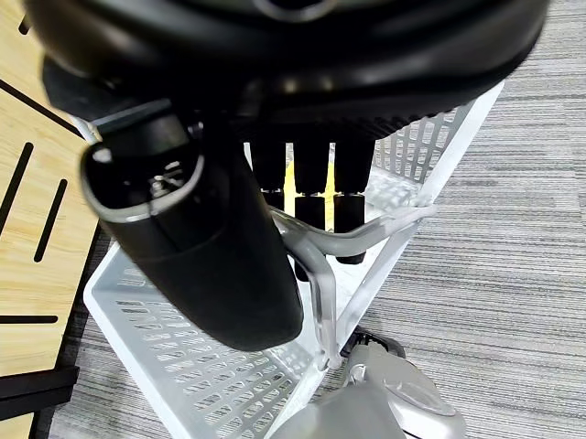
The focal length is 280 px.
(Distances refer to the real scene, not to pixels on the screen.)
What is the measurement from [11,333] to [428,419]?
755 millimetres

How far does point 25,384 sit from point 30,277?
229 millimetres

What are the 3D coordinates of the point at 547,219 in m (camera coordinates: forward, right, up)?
(0.554, 0.515, 0.016)

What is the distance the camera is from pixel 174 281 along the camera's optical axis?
0.064 m

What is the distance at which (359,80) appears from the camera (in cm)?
5.6

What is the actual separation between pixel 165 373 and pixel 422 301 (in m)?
0.499

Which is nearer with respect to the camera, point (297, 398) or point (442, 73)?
point (442, 73)

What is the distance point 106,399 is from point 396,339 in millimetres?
711

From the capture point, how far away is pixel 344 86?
5.7 cm

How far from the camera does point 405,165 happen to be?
350 mm

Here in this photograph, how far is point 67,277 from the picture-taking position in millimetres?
652

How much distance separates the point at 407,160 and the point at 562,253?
452 mm

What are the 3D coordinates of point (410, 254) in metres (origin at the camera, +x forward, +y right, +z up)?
(0.599, 0.258, -0.060)

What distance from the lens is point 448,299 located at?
0.558 m

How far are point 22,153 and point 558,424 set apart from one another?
3.689 ft

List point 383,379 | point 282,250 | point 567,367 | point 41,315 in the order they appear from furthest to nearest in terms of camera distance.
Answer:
point 41,315 → point 567,367 → point 383,379 → point 282,250

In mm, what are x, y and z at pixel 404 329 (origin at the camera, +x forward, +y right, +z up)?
(561, 228, -209)

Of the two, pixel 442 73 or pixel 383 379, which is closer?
pixel 442 73

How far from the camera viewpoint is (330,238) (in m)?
0.109

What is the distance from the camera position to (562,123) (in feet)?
1.959

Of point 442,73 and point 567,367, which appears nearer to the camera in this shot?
point 442,73

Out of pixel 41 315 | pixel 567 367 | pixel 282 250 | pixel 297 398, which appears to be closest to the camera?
pixel 282 250

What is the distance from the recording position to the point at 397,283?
1.934 ft
